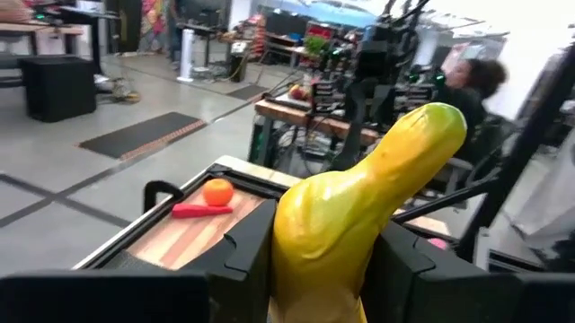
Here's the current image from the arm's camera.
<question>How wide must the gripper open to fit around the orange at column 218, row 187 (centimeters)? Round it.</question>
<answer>8 centimetres</answer>
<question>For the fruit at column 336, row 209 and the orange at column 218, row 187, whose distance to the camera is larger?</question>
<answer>the orange</answer>
